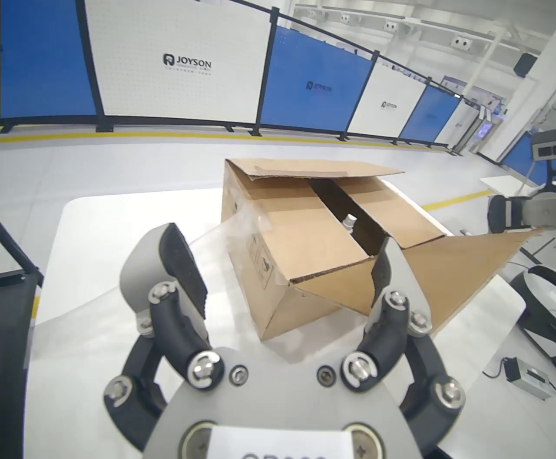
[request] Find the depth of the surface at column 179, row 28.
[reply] Somewhere near 1.58 m.
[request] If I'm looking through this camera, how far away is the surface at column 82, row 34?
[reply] The camera is 1.32 m from the surface at column 82, row 34.
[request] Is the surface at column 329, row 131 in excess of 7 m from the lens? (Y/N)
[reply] N
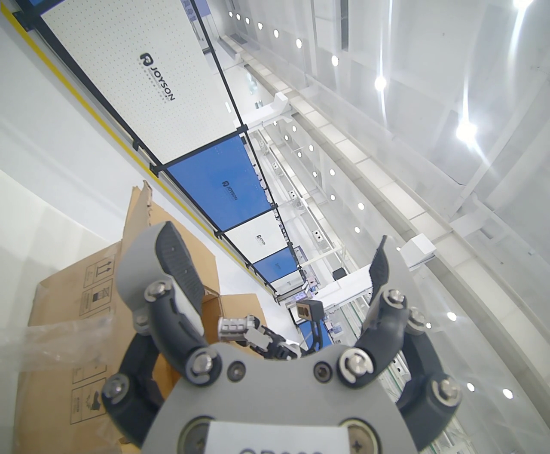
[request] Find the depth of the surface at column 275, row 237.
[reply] Somewhere near 4.18 m.
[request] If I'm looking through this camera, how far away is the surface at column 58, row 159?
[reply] The camera is 1.15 m from the surface at column 58, row 159.
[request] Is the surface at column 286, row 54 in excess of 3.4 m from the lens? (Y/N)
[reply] Y
